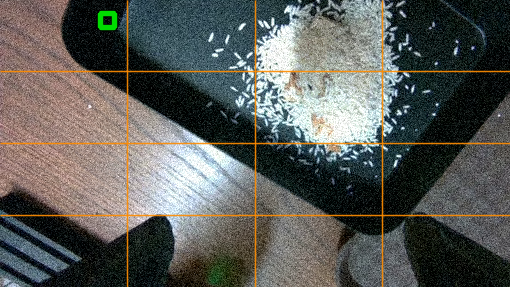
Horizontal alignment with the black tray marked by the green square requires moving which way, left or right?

left

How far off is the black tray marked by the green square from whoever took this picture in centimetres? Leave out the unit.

20.9

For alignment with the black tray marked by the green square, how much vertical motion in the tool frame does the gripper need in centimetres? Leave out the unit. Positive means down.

-5.0

